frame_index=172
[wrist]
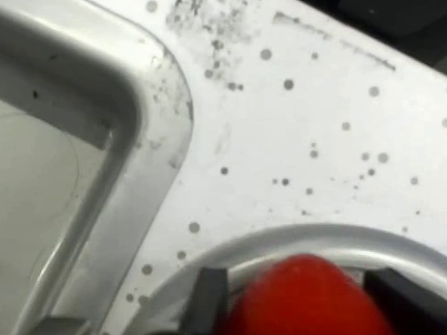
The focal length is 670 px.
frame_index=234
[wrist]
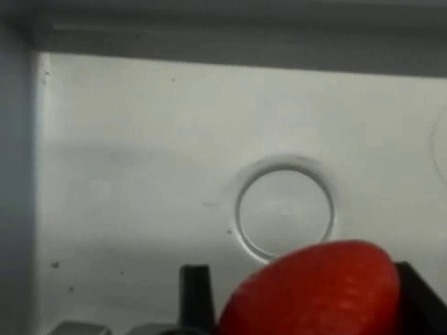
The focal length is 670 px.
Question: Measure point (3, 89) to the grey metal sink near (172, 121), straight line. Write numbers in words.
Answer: Seven centimetres.

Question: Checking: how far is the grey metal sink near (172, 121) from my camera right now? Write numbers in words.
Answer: Twenty-seven centimetres.

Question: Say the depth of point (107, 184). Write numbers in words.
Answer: Twenty-eight centimetres.

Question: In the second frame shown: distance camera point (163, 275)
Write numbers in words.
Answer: Twenty-eight centimetres.

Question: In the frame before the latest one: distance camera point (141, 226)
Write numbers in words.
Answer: Nineteen centimetres.

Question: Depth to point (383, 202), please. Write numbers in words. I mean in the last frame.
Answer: Twenty-seven centimetres.

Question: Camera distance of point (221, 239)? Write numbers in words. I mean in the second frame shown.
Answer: Twenty-eight centimetres.

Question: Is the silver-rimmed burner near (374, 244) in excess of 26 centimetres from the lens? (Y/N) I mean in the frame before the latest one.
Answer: N.

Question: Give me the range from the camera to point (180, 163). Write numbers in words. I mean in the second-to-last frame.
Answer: Nineteen centimetres.

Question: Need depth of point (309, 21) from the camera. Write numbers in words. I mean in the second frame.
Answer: Twenty-five centimetres.

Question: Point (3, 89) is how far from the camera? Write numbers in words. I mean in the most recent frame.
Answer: Twenty-five centimetres.

